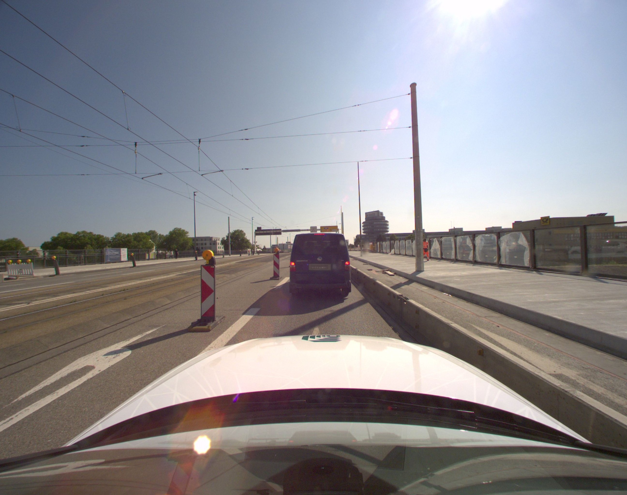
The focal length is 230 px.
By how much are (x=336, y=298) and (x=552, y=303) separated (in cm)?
494

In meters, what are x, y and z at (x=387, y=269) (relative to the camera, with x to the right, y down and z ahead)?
(4.31, 1.46, 14.53)

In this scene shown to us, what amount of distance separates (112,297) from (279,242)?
21.0ft

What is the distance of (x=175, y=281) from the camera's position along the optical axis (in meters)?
9.68

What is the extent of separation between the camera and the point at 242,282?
33.5 feet

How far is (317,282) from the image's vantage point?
22.1 ft

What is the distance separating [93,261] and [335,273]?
35.1 metres

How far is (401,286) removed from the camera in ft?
29.2

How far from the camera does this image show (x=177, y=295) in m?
7.06

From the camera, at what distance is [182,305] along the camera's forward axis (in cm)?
633

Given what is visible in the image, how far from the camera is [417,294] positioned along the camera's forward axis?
7464mm

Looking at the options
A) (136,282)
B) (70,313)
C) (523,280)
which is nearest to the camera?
(70,313)

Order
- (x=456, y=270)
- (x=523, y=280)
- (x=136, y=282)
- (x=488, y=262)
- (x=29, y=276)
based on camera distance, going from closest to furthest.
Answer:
(x=523, y=280), (x=136, y=282), (x=456, y=270), (x=488, y=262), (x=29, y=276)

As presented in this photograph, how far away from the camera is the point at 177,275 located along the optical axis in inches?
474

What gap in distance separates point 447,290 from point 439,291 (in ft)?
0.84

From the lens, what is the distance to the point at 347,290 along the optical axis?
7.17 m

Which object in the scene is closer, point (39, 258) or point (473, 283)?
point (473, 283)

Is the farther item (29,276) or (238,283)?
(29,276)

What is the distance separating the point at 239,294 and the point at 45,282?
45.7 feet

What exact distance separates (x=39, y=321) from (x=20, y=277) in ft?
70.1

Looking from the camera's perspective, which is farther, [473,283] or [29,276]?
[29,276]

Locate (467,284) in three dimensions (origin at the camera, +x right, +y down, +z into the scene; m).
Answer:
(5.05, 1.28, 7.94)

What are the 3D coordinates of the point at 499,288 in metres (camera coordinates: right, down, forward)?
(5.39, 1.24, 6.96)
